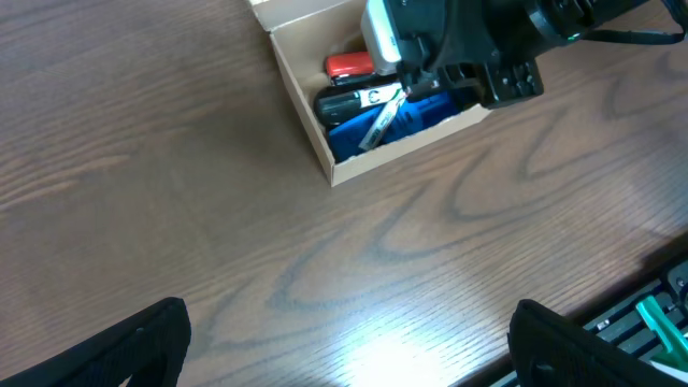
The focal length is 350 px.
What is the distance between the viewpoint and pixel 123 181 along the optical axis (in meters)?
0.38

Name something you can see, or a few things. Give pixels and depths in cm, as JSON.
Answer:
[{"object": "rail", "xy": [619, 333], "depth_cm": 35.5}]

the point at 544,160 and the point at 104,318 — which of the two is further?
the point at 544,160

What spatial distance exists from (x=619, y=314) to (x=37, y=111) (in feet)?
2.20

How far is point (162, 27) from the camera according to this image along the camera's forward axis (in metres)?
0.41

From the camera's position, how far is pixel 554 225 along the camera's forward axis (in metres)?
0.39

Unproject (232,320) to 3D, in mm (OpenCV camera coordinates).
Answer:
(-117, 131, 359)

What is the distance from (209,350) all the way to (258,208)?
154 mm

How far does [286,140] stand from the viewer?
1.294ft

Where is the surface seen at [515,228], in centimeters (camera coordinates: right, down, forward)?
(18.9, 3.8, 38.9)

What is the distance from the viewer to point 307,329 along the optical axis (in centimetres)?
36.1

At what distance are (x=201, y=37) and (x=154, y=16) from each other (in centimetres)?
6.4

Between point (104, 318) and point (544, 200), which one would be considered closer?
point (104, 318)

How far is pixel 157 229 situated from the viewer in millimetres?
371

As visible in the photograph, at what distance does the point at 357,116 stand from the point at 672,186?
0.38 m

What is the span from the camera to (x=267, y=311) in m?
0.36

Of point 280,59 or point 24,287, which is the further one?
point 24,287

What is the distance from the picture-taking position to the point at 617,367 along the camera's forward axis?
0.06 metres
